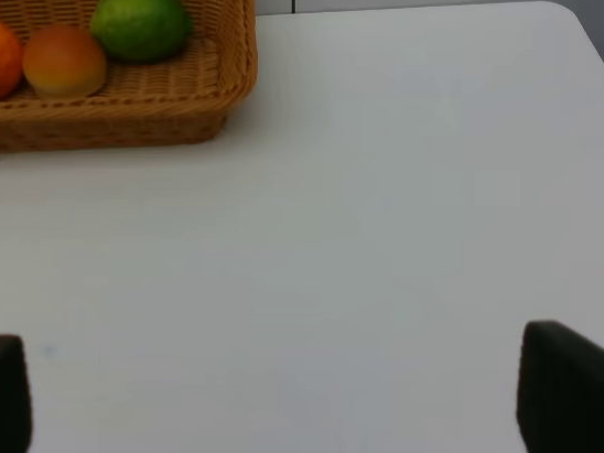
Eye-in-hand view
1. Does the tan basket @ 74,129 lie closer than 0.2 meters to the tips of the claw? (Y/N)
N.
